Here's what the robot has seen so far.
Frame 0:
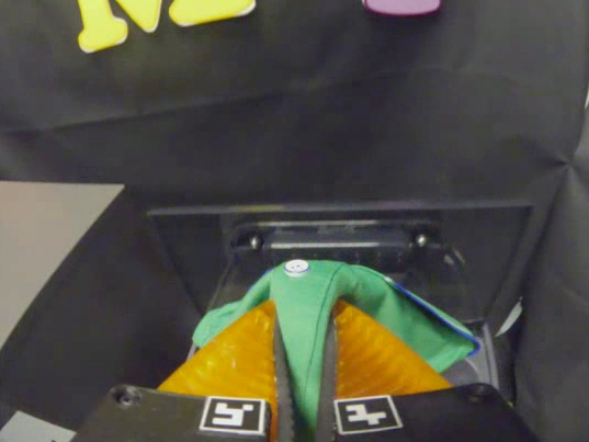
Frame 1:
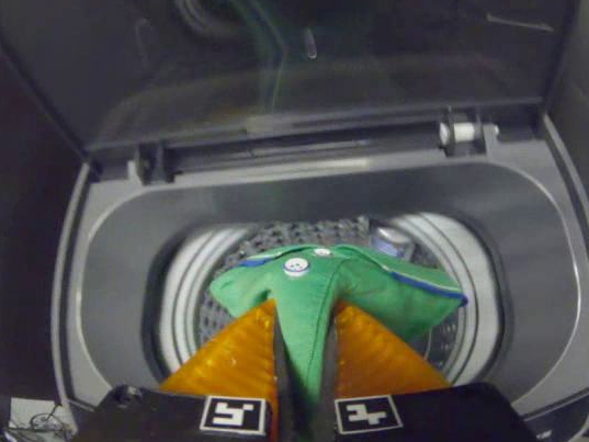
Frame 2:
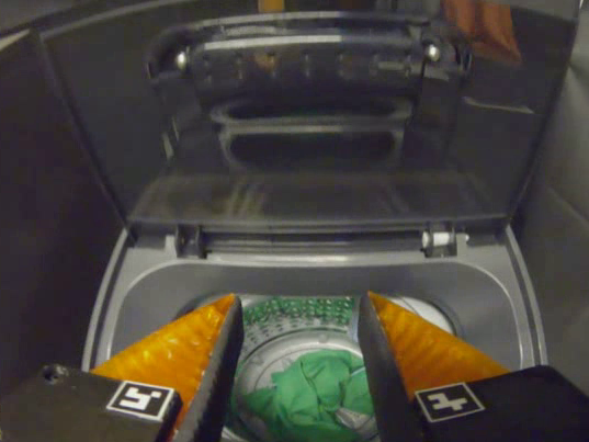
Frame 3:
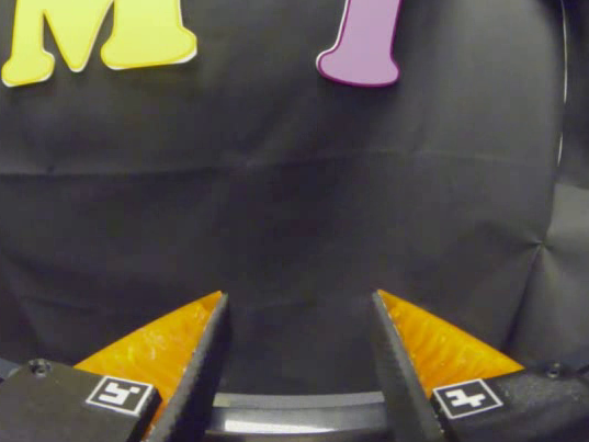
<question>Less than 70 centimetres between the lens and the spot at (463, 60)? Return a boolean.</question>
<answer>true</answer>
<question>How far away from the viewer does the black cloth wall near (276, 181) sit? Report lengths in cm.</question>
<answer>~46 centimetres</answer>
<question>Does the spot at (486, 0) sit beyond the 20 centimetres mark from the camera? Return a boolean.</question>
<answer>true</answer>
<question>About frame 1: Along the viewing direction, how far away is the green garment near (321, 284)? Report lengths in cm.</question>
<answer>~14 centimetres</answer>
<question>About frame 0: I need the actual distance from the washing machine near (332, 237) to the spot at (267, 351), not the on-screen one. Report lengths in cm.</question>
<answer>~20 centimetres</answer>
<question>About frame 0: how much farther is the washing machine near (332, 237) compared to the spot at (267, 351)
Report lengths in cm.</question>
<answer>~19 centimetres</answer>
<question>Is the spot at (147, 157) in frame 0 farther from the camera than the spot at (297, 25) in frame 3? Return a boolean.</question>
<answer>true</answer>
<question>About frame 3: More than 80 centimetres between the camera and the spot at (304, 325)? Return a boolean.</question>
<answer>false</answer>
